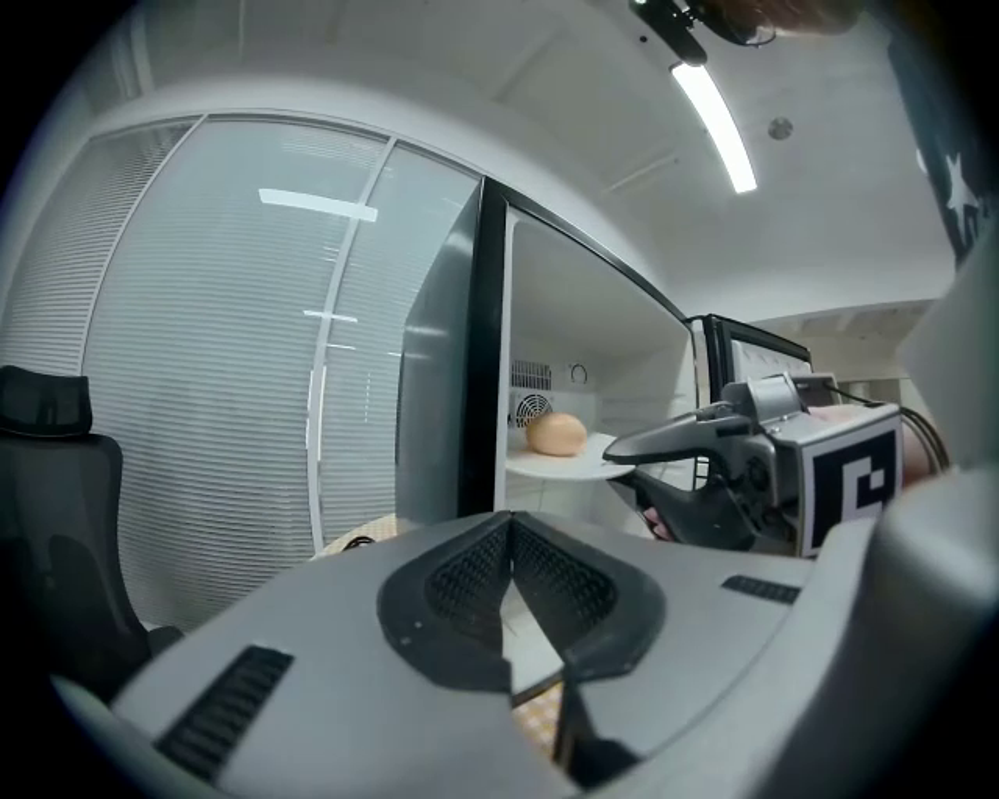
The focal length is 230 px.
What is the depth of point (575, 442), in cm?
23.3
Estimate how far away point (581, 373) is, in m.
0.482
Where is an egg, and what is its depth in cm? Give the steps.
Position in the image: (553, 434)
Edges: (526, 434), (586, 434)
Apparent span = 586 - 526 = 60 px
Physical span ~ 6.2 cm
Depth = focal length * physical span / apparent span = 230 * 6.2 / 60 = 23.8 cm
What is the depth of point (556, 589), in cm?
7.4
